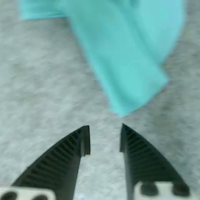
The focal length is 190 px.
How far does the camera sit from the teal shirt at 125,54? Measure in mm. 195 mm.
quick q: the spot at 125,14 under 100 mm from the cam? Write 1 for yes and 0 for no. 0
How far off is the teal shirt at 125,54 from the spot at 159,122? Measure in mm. 90 mm.
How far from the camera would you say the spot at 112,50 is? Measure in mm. 194 mm.
